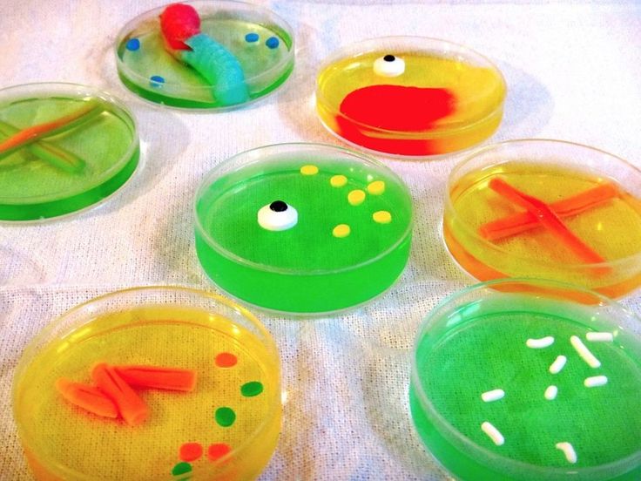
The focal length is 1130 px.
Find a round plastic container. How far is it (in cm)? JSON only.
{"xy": [172, 417], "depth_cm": 39.4}
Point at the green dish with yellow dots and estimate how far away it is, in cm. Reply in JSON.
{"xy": [302, 227], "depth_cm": 45.7}
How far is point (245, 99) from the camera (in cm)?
53.6
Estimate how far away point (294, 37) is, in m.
0.585
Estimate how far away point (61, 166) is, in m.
0.484
